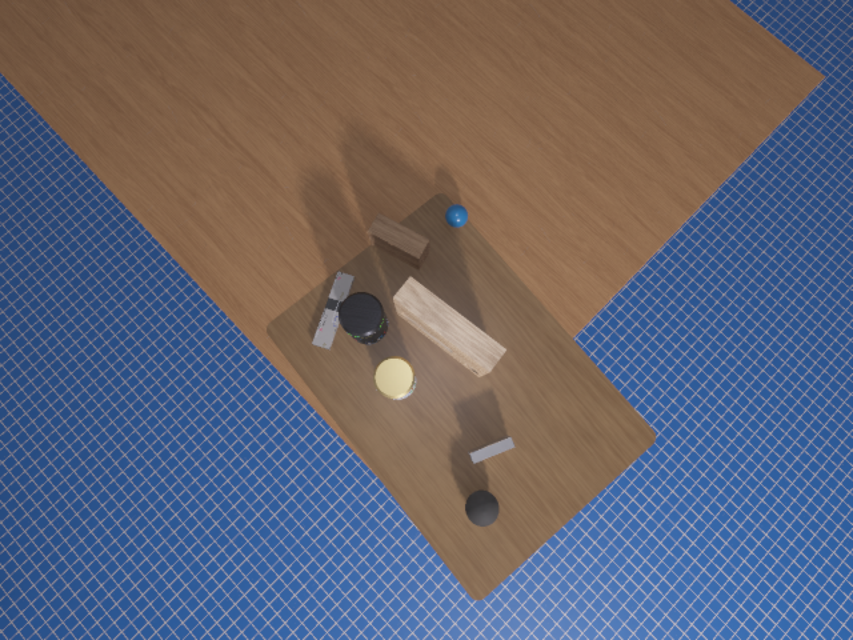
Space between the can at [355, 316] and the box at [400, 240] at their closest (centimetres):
9.9
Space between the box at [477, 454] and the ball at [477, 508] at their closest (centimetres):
4.6
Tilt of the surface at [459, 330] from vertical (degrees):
90
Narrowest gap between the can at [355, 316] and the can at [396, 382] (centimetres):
4.6
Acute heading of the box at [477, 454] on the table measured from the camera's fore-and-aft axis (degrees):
67
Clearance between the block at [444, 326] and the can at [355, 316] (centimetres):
2.0
